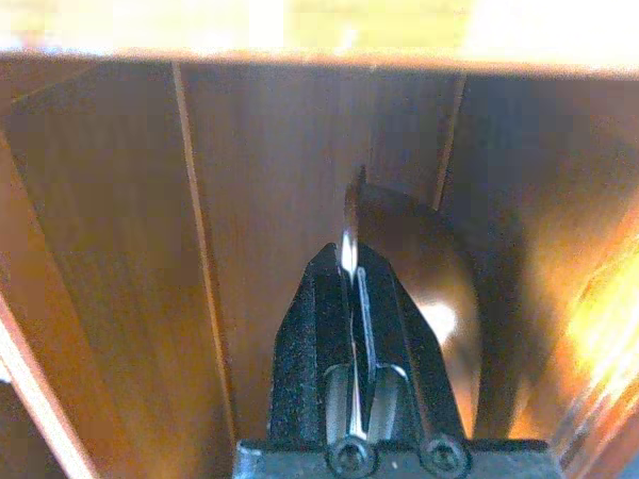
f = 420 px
Q1. Is distance camera to the spot at column 478, row 472 smaller than 0.097 m?
A1. Yes.

Q2. Give me the direct distance from the spot at column 427, row 377 to the spot at column 202, row 11. I need it in m.
A2. Approx. 0.070 m.

Q3. Judge whether the spot at column 634, row 9 lies more than 0.028 m away from the camera.
A3. Yes.

Q4. What's the distance from my viewpoint to the spot at column 275, row 370? I need it in m.
A4. Approx. 0.074 m.

